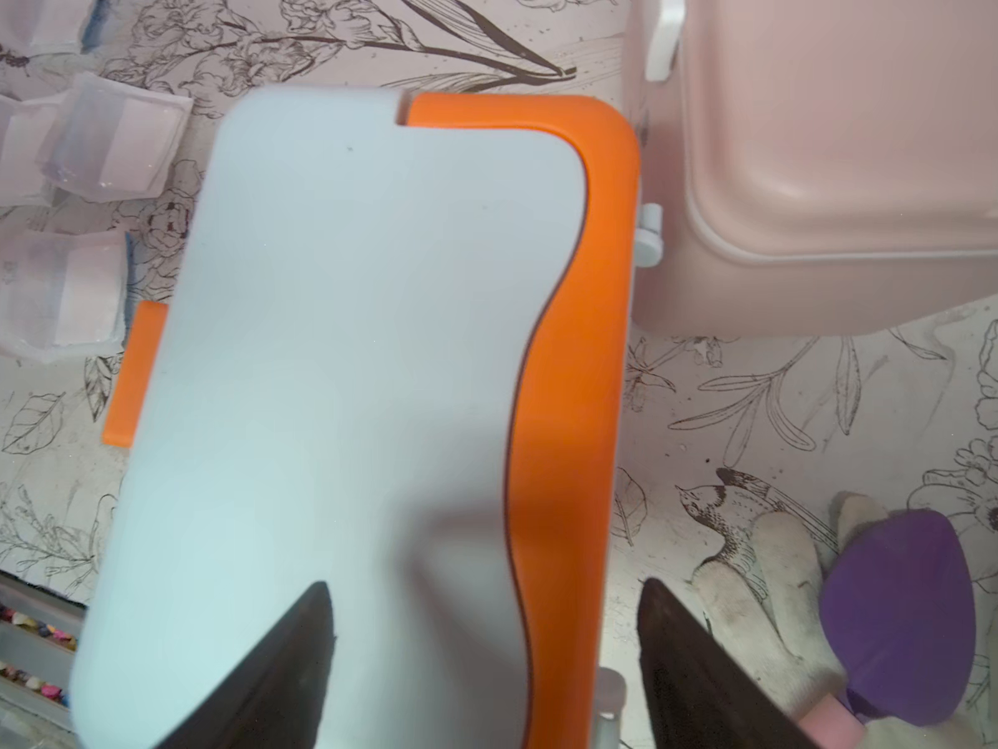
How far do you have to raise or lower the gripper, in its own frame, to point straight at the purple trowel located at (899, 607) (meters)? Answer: Down 0.111m.
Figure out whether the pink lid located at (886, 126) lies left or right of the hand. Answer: Right.
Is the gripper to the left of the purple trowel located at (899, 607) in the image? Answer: Yes.
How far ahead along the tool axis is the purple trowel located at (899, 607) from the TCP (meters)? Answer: 0.081m.
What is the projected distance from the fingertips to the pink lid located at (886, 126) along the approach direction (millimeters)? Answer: 78mm.
